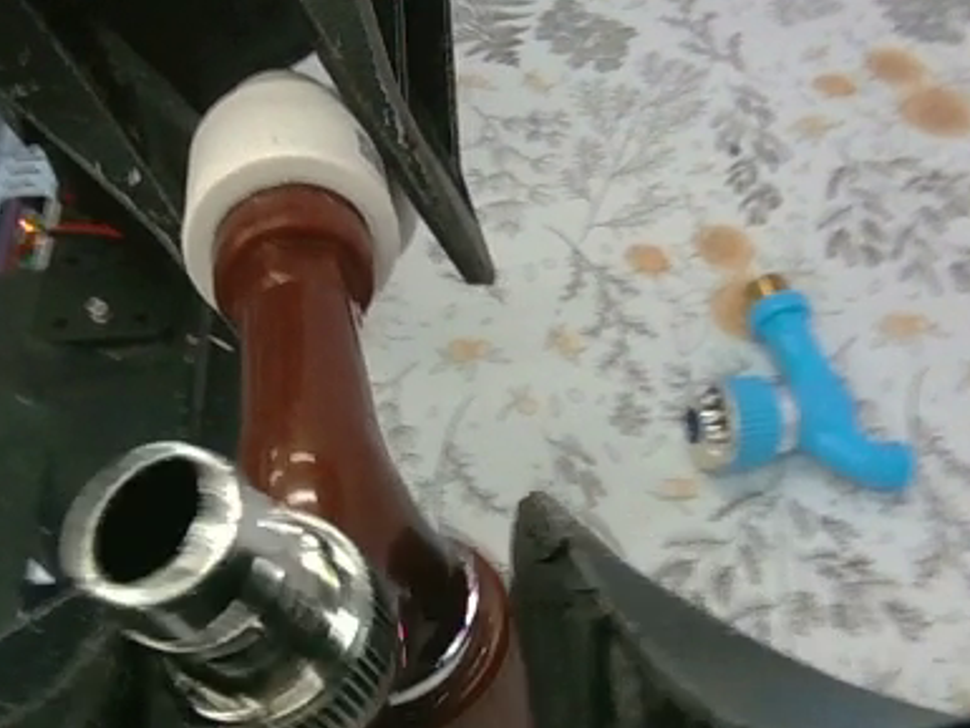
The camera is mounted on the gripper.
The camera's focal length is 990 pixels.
Q1. If the camera moved only as far as the blue faucet is away, would it still fall short of the round ribbed knob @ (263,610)?
A1. no

Q2. The arm must reach the round ribbed knob, starting from the blue faucet; which direction across the image is that, left or right?
A2. left

Q3. Would a person facing the camera need to reach to their right to get the round ribbed knob?
A3. yes

Q4. Which way should the camera pan to bring the blue faucet to the centre of the view, right or left?
A4. right

Q5. Suppose a sound pulse were emitted from the camera. Which would it hit later, the blue faucet or the round ribbed knob?
A5. the blue faucet

